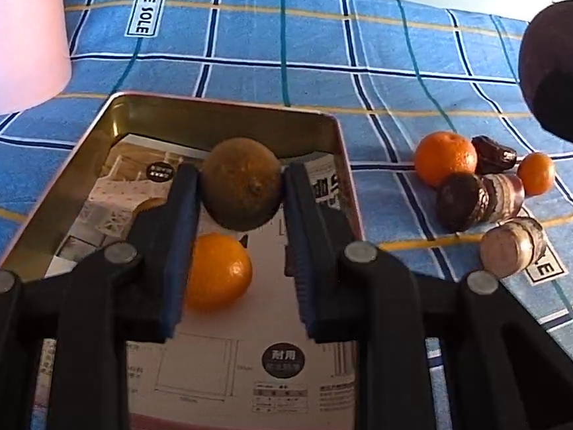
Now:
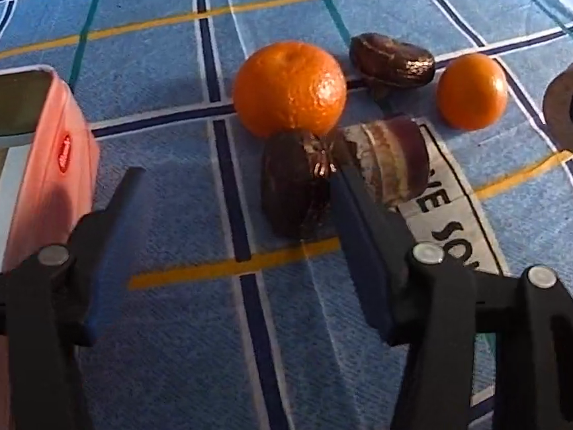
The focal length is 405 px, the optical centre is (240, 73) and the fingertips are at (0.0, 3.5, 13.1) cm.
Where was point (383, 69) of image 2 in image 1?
[492, 154]
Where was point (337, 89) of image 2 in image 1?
[473, 159]
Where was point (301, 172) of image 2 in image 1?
[474, 191]
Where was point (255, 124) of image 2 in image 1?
[431, 172]
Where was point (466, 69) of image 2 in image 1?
[534, 160]
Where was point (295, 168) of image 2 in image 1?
[470, 189]
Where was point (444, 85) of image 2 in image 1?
[522, 168]
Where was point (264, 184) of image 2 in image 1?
[440, 202]
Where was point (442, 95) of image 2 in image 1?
[520, 173]
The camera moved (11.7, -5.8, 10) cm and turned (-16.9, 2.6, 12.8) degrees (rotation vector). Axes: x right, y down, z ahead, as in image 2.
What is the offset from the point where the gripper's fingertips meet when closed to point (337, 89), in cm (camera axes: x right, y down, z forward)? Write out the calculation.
Same point in image 1: (473, 159)
Lens distortion: too large to triangulate
Depth ≈ 15.7 cm
Right of the camera = (x - centre x) × depth / focal length = (337 - 240) × 15.7 / 405 = 3.8 cm
Down from the camera = (y - centre y) × depth / focal length = (89 - 73) × 15.7 / 405 = 0.6 cm
Offset = (right, down, depth) - fingertips = (3.8, 0.6, 15.7) - (0.0, 3.5, 13.1) = (3.8, -2.9, 2.6) cm
If I closed now, would that point be between the fingertips? no
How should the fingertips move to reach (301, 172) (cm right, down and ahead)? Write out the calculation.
Same point in image 1: (474, 191)
Lens distortion: too large to triangulate
Depth ≈ 12.3 cm
Right of the camera = (x - centre x) × depth / focal length = (301 - 240) × 12.3 / 405 = 1.9 cm
Down from the camera = (y - centre y) × depth / focal length = (172 - 73) × 12.3 / 405 = 3.0 cm
Offset = (right, down, depth) - fingertips = (1.9, 3.0, 12.3) - (0.0, 3.5, 13.1) = (1.9, -0.5, -0.8) cm
If I closed now, would that point be between the fingertips? yes
